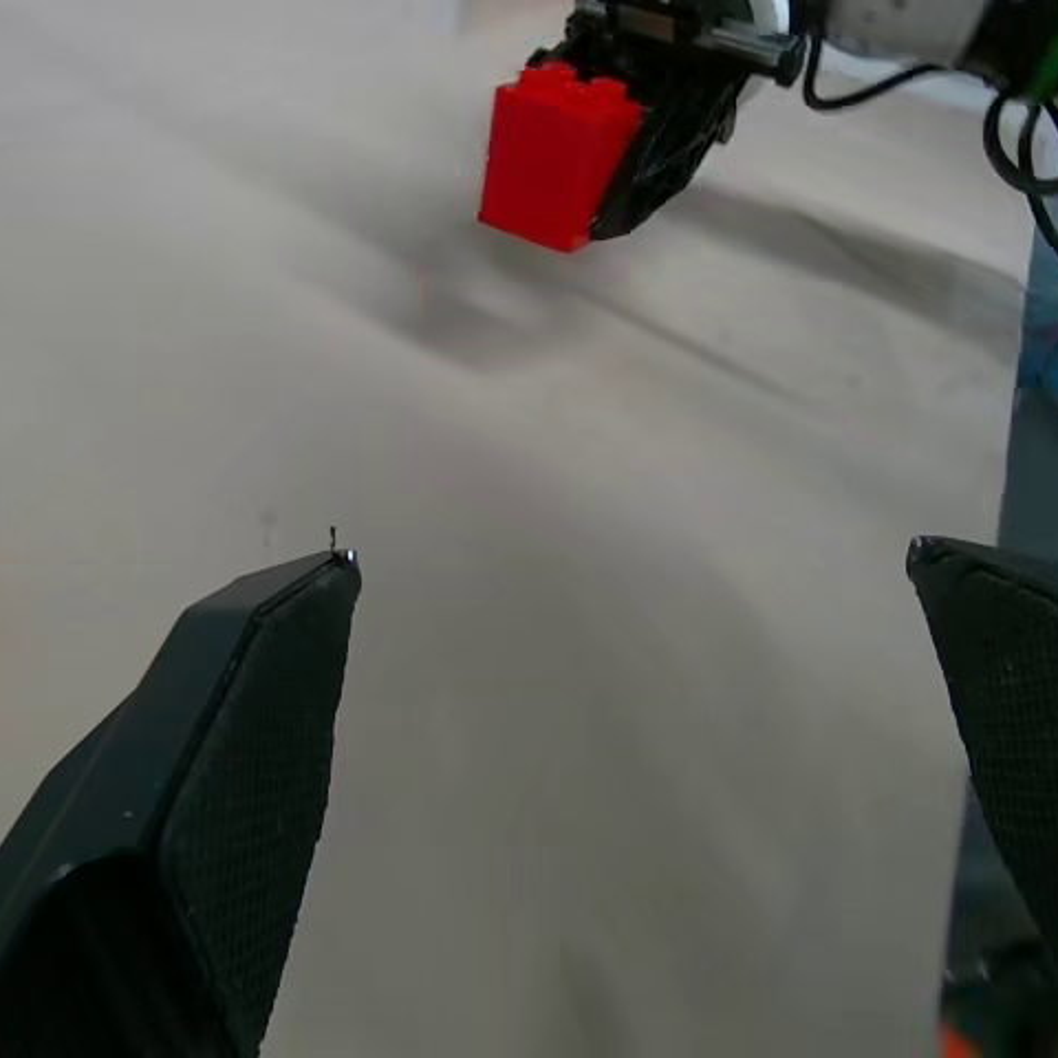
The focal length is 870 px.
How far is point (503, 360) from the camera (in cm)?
29.1
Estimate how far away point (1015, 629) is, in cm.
8.1
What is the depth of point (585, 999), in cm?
14.9
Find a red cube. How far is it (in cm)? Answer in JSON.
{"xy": [558, 157], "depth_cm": 24.1}
